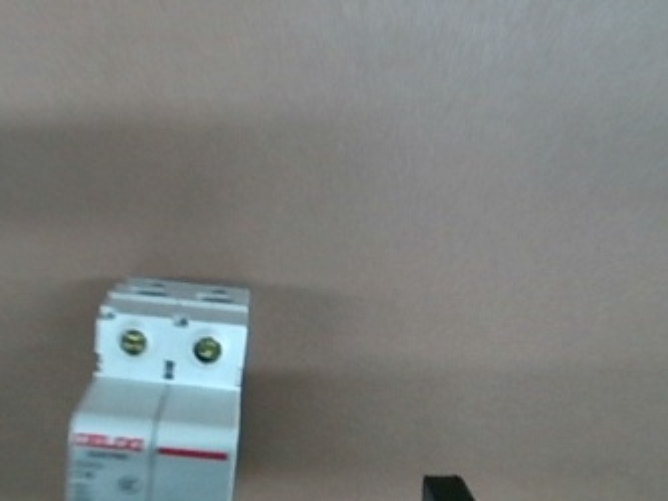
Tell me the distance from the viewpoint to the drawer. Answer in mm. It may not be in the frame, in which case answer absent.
absent
Find out if the circuit breaker is farther than 330 mm from the camera
It may not be in the frame, in which case answer absent.
Nope
Depth of the point at (390, 371) from the viewer? Answer in mm.
237 mm
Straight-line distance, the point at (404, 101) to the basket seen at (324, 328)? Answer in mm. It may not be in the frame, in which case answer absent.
absent
